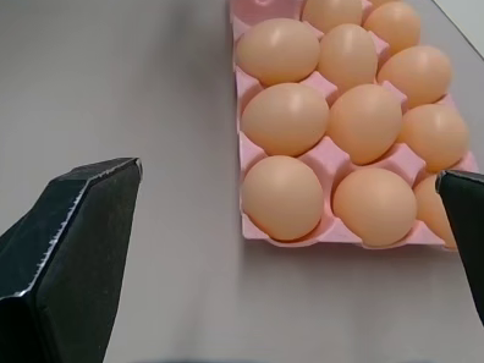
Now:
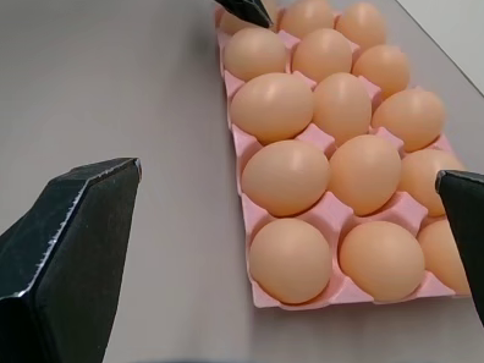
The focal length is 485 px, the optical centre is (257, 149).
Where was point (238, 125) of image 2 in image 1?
[242, 67]
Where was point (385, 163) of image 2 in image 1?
[386, 114]
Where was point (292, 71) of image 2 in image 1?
[301, 21]
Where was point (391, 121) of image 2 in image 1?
[397, 76]
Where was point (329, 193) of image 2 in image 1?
[327, 138]
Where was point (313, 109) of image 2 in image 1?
[318, 57]
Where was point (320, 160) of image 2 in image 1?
[320, 105]
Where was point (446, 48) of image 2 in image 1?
[461, 16]
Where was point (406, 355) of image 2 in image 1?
[392, 302]
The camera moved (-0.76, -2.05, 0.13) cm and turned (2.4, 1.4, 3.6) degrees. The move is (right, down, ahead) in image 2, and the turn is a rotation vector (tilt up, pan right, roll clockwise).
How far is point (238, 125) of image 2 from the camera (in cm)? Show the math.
In image 1: (242, 67)
Lens distortion: small
With the camera's turn undone = (242, 67) rotated by (-2.4, -1.4, -3.6) degrees = (226, 89)
Shift in y = 89 − 125 = -36 px
Pixels from centre = 89 − 149 = -60 px
Depth = (focal length × move down − pixels from centre × move ahead) / shift = (485 × (-2.05) − (-60) × 0.13) / (-36) = (-994.25 − (-7.8)) / (-36) = -986.45 / (-36) = 27.4 cm
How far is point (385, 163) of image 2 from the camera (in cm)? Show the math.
In image 1: (386, 114)
Lens distortion: small
With the camera's turn undone = (386, 114) rotated by (-2.4, -1.4, -3.6) degrees = (371, 127)
Shift in y = 127 − 163 = -36 px
Pixels from centre = 127 − 149 = -22 px
Depth = (focal length × move down − pixels from centre × move ahead) / shift = (485 × (-2.05) − (-22) × 0.13) / (-36) = (-994.25 − (-2.86)) / (-36) = -991.39 / (-36) = 27.5 cm
